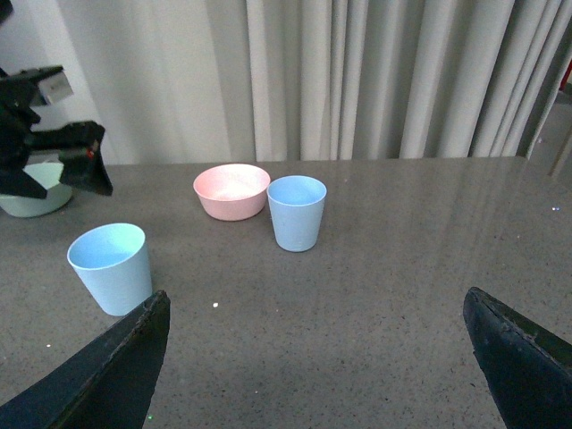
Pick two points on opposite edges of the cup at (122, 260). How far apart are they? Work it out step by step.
Real size ≈ 7.0 cm
Edge pixels: (86, 286), (146, 245)
Apparent size = sqrt((146 - 86)^2 + (286 - 245)^2) = 73 px
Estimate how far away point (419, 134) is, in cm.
71.0
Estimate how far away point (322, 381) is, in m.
0.327
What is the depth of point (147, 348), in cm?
8.5
